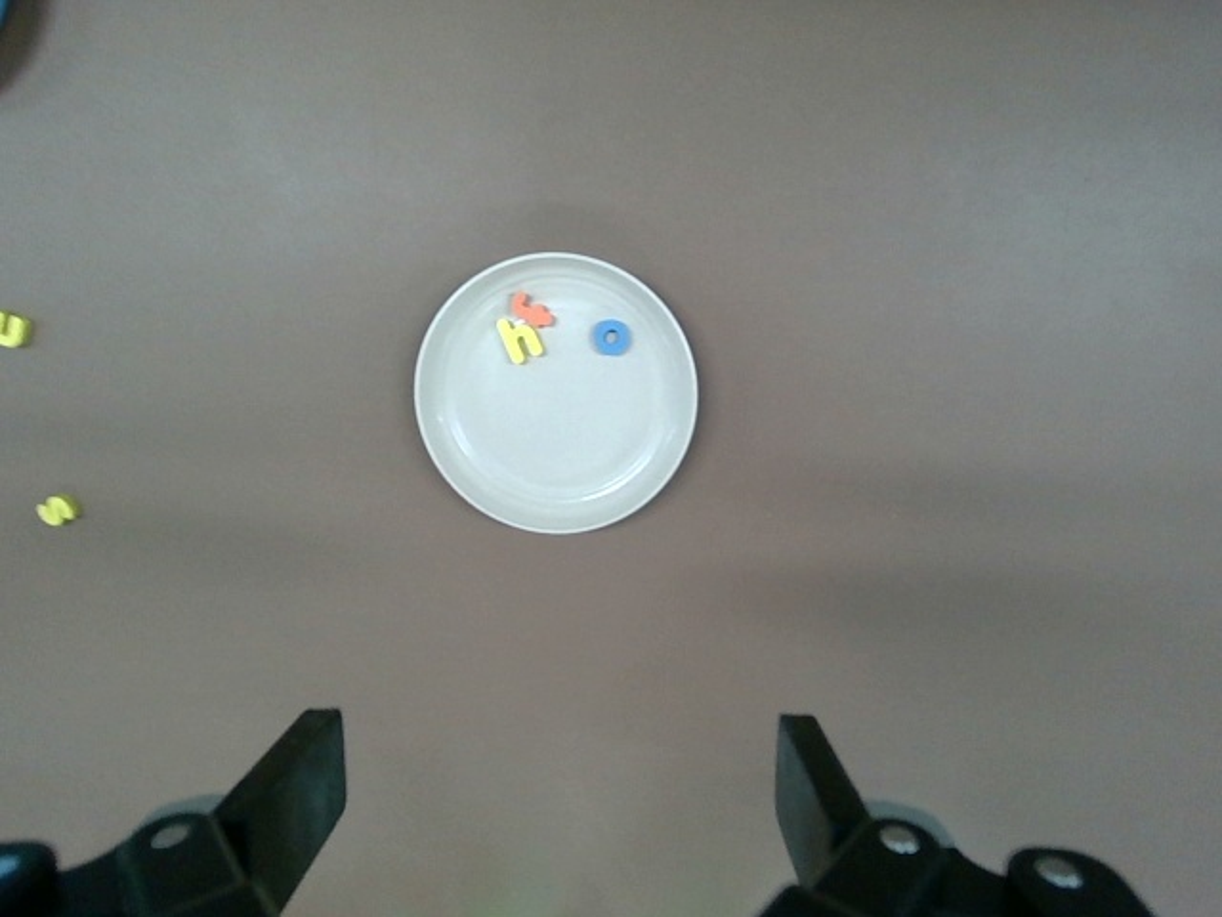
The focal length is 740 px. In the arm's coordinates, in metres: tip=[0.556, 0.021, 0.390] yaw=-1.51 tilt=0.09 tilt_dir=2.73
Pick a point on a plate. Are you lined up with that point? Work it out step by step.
Plate: pixel (558, 440)
Spot straight below the gripper: (617, 440)
Error right in the picture ~ -0.044 m
Error up in the picture ~ 0.000 m
Picture right, in the arm's axes = (cos(yaw), sin(yaw)) = (cos(-1.51), sin(-1.51)) = (0.061, -0.998)
Picture up, in the arm's axes = (-sin(yaw), cos(yaw)) = (0.998, 0.061)
Move = error right * picture right + error up * picture up = -0.044 * (0.061, -0.998) + 0.000 * (0.998, 0.061) = (-0.003, 0.044) m
Target = tip + move = (0.556, 0.021) + (-0.003, 0.044) = (0.553, 0.065) m
Distance to move = sqrt((-0.003)**2 + 0.044**2) = 0.044 m
Lined up (within 0.02 m)? 0.044 >= 0.02, so no
